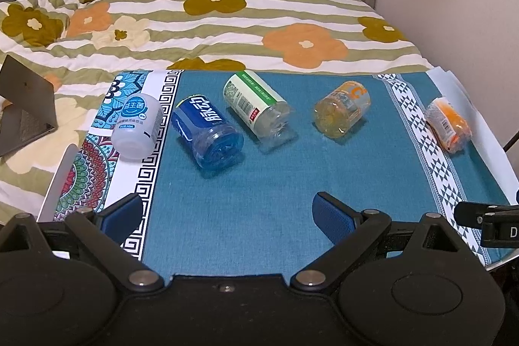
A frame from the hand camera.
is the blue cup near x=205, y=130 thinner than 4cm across No
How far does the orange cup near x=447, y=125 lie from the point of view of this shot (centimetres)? About 35.2cm.
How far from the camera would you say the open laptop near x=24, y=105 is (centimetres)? 59.9cm or so.
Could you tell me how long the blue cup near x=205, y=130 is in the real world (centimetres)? I'd put the blue cup near x=205, y=130 at 10.7cm.
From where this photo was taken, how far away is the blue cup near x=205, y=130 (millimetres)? The depth is 334mm.
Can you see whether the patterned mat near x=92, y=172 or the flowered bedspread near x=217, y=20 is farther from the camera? Probably the flowered bedspread.
